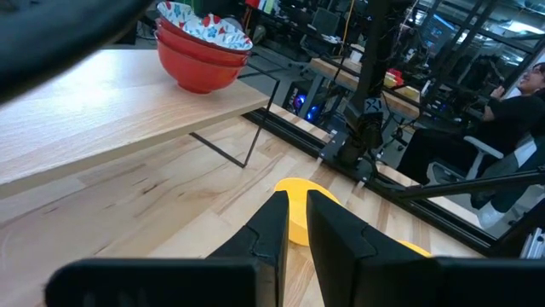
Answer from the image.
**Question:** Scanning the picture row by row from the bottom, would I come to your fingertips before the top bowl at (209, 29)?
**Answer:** yes

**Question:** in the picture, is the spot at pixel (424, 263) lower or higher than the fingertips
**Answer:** lower

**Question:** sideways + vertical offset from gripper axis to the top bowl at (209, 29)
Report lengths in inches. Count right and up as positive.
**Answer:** -3.8, 3.5

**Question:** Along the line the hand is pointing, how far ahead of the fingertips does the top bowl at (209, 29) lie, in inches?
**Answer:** 11.9

